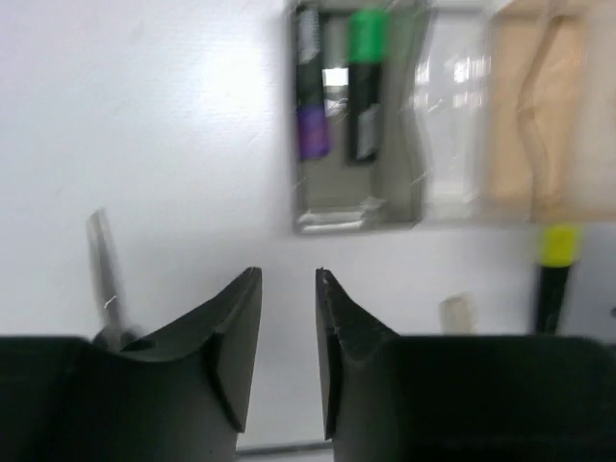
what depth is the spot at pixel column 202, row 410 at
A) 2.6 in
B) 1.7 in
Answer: A) 2.6 in
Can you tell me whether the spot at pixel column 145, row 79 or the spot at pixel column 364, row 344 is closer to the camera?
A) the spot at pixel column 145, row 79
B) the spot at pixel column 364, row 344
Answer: B) the spot at pixel column 364, row 344
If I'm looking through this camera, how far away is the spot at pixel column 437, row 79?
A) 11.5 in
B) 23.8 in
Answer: A) 11.5 in
